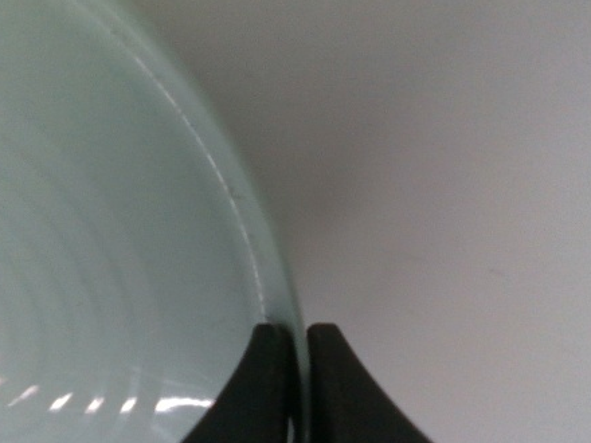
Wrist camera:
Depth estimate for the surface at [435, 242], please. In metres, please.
0.143 metres

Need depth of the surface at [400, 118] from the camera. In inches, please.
5.2 inches

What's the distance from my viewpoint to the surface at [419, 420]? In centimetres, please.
15.8 centimetres

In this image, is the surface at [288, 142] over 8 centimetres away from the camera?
Yes

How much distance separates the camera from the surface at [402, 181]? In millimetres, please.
137 millimetres

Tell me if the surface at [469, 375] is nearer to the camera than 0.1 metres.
No

